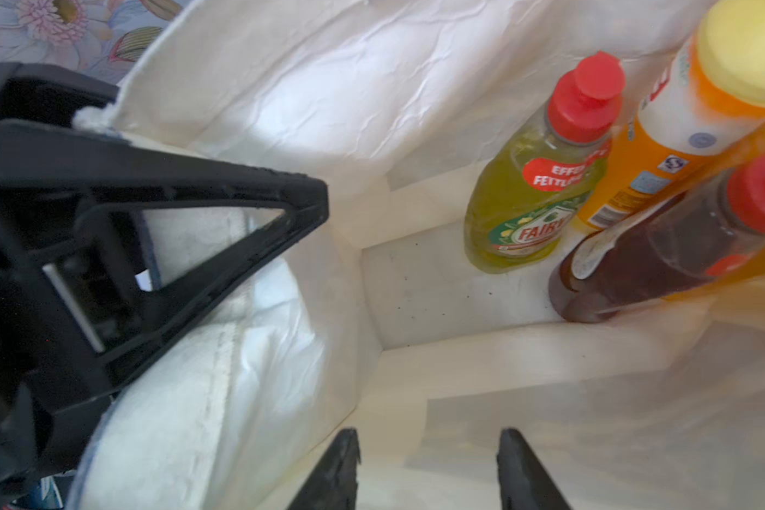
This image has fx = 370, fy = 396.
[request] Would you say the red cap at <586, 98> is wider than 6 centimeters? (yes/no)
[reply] No
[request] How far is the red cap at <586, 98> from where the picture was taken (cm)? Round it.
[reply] 15 centimeters
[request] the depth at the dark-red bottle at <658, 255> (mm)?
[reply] 189 millimeters
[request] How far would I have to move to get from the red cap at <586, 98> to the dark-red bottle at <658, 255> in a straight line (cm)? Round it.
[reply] 9 centimeters
